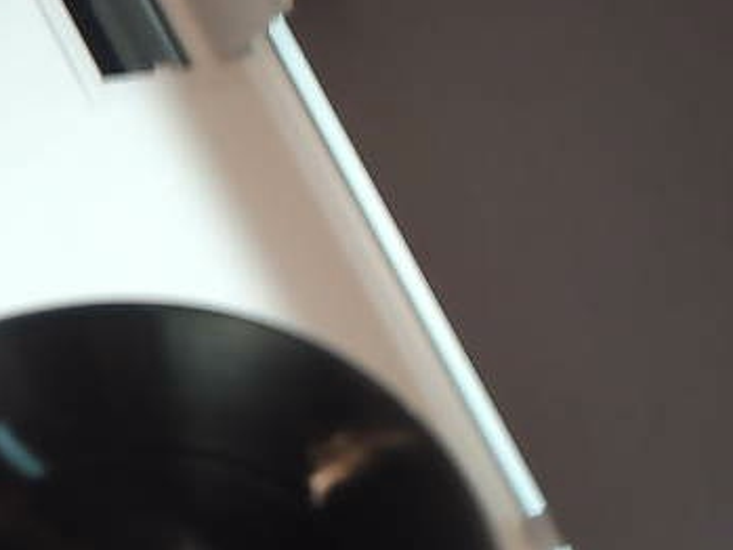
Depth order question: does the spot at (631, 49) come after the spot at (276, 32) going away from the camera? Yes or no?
no

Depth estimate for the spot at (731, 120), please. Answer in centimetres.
42.4 centimeters

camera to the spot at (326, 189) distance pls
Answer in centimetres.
54.3 centimeters

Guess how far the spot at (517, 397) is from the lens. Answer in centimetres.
52.1 centimeters

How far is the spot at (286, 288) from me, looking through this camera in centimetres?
48.4 centimeters

